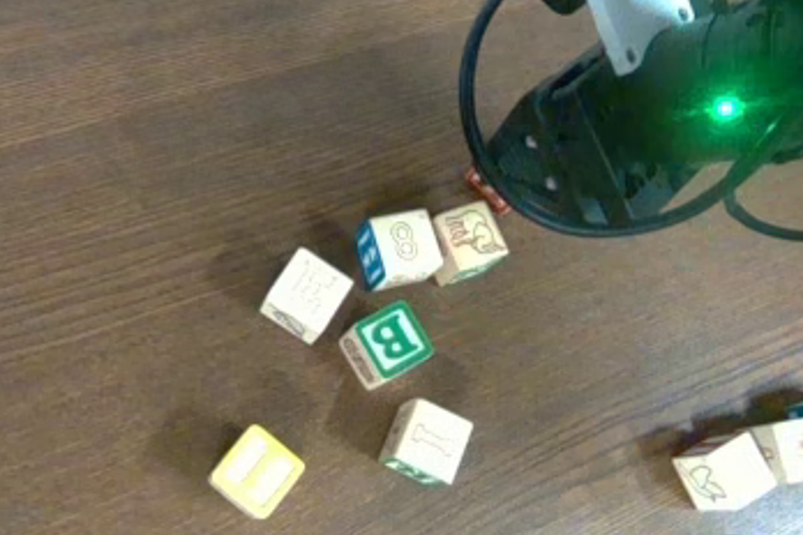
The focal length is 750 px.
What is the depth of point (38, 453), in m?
0.333
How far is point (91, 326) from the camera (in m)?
0.352
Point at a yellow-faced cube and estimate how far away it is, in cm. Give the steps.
Pixel: (259, 469)
Endpoints: (233, 503), (280, 444)
Size in the image = sqrt((280 - 233)^2 + (503 - 444)^2) = 75 px
Real size: about 3.2 cm
Depth = focal length * real size / size in the image = 750 * 3.2 / 75 = 32.0 cm
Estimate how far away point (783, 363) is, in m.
0.433
